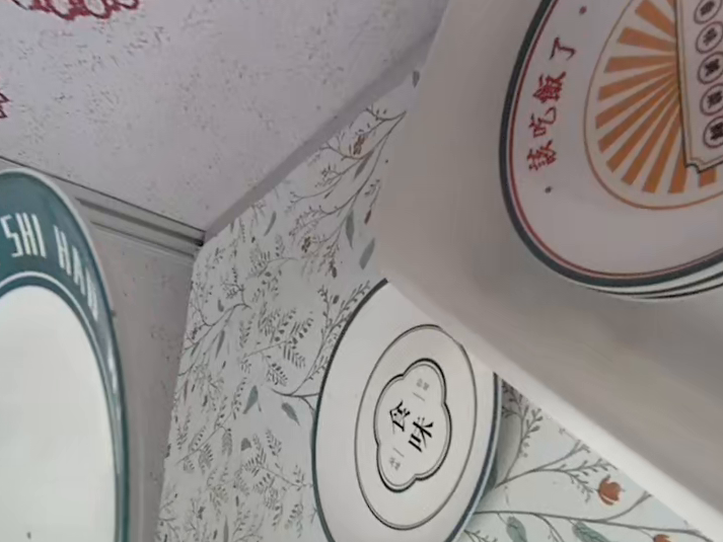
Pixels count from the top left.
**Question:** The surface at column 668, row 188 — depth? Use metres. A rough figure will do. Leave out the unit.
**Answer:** 0.27

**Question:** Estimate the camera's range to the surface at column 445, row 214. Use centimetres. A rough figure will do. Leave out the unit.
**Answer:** 38

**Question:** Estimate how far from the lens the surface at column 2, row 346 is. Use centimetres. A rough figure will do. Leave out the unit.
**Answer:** 20

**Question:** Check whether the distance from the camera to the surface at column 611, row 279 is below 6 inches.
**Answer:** no

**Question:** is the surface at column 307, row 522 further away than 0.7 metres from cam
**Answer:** no

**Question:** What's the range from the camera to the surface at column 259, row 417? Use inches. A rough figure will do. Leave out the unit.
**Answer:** 24

